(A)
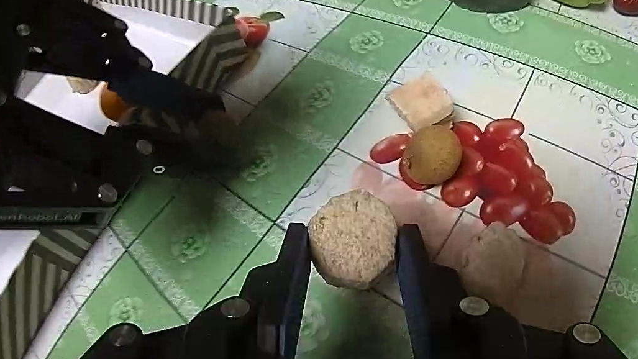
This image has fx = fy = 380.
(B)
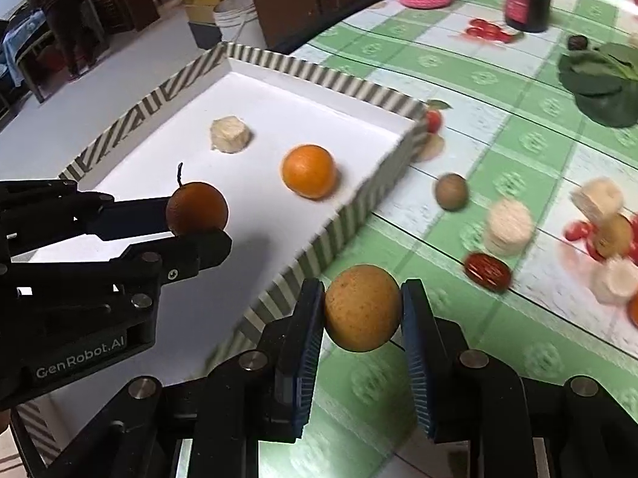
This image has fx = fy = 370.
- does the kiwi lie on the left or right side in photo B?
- right
